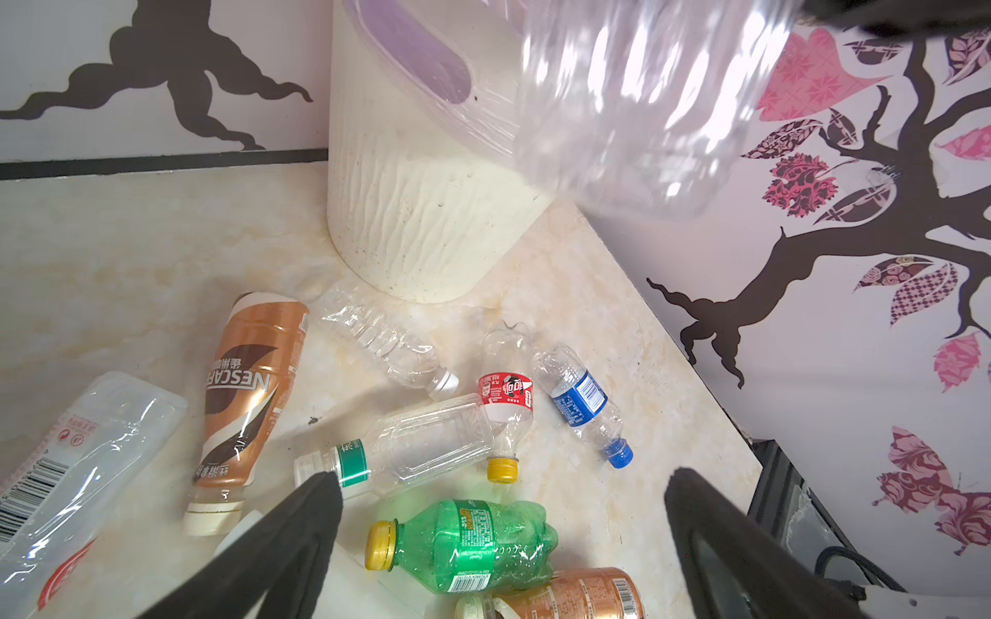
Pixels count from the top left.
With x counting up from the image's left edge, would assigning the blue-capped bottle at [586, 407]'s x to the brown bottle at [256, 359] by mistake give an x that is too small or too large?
Too large

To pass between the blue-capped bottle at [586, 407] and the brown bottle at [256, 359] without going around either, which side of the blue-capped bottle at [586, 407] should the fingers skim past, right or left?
Left

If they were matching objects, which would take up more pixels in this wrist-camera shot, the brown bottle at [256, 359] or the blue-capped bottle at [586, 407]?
The brown bottle

